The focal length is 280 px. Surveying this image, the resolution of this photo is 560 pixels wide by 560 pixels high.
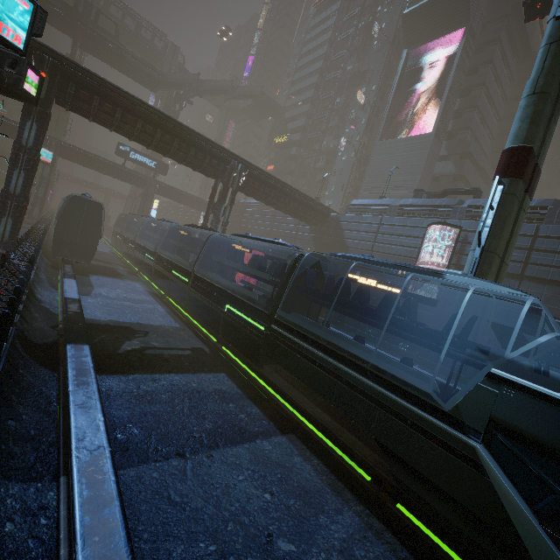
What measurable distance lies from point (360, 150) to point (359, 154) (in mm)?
1450

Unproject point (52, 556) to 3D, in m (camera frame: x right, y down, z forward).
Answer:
(-3.36, 4.10, 4.15)

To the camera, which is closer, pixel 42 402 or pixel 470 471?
pixel 470 471

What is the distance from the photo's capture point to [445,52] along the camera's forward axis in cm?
5703

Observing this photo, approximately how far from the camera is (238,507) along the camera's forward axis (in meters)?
5.95

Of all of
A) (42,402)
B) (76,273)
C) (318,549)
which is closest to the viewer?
(318,549)

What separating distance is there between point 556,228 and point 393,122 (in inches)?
1406

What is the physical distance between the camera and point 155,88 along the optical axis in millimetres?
50188

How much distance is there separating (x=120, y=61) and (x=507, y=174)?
5925cm

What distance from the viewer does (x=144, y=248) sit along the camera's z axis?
26562mm

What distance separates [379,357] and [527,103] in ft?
32.7

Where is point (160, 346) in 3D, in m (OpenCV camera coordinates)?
(-5.53, 3.10, 12.96)

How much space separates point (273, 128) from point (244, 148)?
13.3 metres

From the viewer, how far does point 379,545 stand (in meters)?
6.07

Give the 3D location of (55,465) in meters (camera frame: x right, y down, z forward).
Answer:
(-4.49, 3.70, 5.60)

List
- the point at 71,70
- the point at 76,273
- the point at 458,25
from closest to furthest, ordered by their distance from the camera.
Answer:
the point at 71,70 < the point at 76,273 < the point at 458,25

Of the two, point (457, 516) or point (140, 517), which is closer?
point (140, 517)

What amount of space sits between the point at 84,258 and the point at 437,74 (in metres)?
68.5

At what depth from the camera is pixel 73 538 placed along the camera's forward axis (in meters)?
3.89

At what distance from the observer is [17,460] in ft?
17.0

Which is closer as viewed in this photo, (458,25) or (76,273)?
(76,273)

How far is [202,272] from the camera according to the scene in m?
17.1

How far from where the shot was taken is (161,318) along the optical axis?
17.1m
